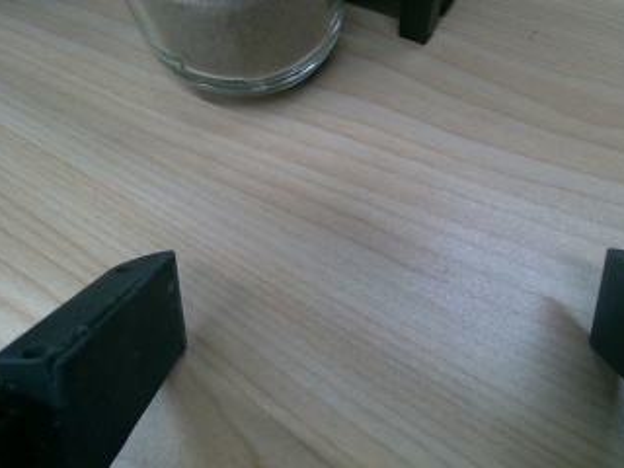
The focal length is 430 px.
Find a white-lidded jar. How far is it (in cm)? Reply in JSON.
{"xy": [242, 45], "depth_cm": 10.6}
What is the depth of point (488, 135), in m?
0.123
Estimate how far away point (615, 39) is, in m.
0.140
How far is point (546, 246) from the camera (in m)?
0.106
